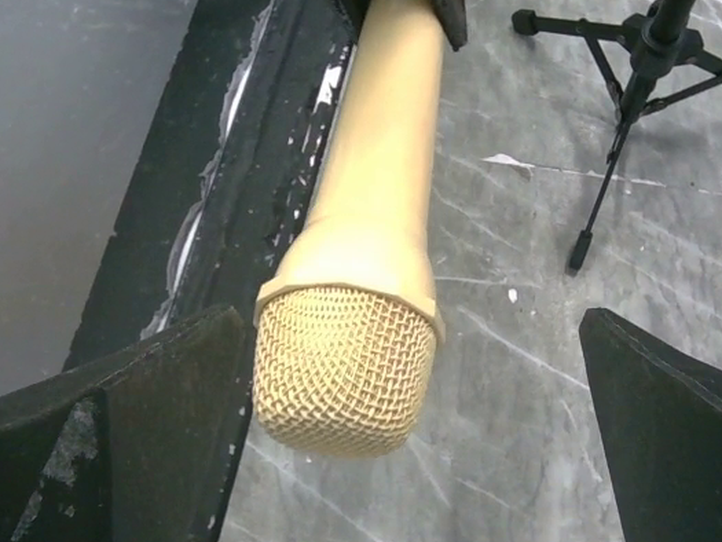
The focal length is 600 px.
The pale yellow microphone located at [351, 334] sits 14 centimetres from the camera.
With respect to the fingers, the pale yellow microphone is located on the left.
